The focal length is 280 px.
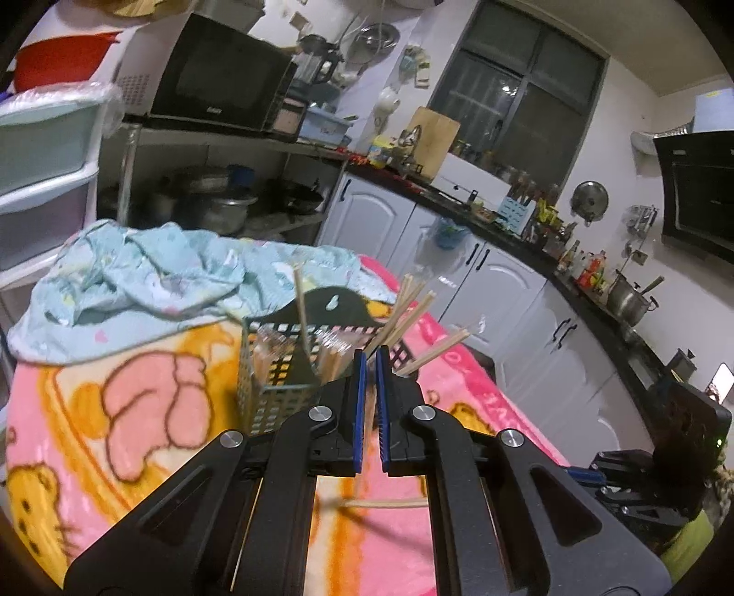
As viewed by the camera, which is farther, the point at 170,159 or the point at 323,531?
the point at 170,159

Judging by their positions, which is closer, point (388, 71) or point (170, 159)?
point (170, 159)

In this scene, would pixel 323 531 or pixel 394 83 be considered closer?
pixel 323 531

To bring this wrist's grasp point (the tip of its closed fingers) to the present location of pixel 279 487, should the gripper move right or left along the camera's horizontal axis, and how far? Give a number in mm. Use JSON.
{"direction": "left", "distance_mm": 19}

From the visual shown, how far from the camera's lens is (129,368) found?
0.24 meters

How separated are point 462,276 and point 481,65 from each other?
1706 millimetres

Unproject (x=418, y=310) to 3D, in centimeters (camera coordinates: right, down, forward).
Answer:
(5.8, 2.0, 31.3)

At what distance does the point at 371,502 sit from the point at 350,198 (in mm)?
1440

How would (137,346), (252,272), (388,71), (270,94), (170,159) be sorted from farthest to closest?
(388,71)
(170,159)
(270,94)
(252,272)
(137,346)

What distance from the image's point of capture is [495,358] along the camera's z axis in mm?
1528

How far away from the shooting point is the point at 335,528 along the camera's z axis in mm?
205

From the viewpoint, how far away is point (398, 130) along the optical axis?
1.76 meters

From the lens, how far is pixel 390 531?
217mm

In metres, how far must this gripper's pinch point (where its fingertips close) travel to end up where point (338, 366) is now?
0.08

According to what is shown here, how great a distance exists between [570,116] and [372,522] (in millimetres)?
2462

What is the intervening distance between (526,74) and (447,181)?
117.7 cm

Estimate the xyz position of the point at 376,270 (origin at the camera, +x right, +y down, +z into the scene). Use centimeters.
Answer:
(2.7, -5.9, 76.2)

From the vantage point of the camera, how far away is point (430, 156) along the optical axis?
173.6 centimetres

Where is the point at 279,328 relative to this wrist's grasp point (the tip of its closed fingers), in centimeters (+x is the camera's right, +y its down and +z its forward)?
(-8.5, 0.0, 13.7)

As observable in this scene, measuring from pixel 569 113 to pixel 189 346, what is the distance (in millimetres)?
2485

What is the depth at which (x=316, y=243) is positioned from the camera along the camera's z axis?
159.2 cm

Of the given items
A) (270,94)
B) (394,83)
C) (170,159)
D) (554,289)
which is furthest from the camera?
(394,83)

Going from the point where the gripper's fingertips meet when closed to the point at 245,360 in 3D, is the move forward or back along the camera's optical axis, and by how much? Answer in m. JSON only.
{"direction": "forward", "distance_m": 0.096}

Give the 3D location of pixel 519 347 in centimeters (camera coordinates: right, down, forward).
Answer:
(80.5, 28.7, 131.2)

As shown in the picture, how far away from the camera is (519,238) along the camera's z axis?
161.2 centimetres

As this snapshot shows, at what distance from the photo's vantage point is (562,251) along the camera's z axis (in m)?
1.56

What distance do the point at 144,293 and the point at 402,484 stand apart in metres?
0.42
